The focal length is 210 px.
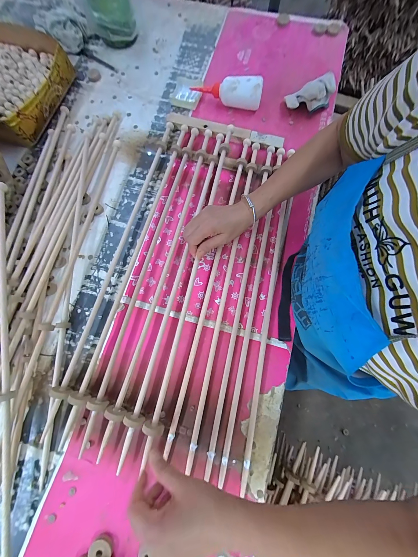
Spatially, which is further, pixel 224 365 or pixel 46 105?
pixel 46 105

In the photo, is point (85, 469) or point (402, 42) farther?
point (402, 42)

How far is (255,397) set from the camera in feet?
1.26

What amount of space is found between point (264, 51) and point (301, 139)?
0.974 ft

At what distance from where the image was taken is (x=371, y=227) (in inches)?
8.95

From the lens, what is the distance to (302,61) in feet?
1.93

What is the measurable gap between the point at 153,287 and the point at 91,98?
22.11 inches

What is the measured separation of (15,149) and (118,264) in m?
0.41

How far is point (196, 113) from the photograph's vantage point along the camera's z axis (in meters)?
0.54

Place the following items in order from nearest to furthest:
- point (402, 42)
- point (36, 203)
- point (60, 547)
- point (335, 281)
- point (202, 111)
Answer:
point (335, 281) < point (60, 547) < point (36, 203) < point (202, 111) < point (402, 42)

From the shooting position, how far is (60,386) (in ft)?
1.26

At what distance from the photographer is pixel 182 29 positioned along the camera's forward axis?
0.61m

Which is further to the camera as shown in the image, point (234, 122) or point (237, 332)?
point (234, 122)

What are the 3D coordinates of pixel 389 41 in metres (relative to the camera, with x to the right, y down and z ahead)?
(0.893, -1.175, 1.035)

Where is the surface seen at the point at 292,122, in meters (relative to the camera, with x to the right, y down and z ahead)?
(0.210, -0.393, 0.526)

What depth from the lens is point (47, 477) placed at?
0.36 m

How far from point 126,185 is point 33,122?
10.34 inches

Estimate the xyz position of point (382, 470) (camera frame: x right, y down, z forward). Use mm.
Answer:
(724, 801, 870)

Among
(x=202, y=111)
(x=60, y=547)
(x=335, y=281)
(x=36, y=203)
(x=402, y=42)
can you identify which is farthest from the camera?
(x=402, y=42)

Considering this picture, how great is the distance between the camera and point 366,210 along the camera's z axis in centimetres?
23.1

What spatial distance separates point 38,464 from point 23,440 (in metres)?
0.05

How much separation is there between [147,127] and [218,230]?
381 millimetres

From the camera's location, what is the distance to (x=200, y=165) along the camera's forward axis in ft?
1.62
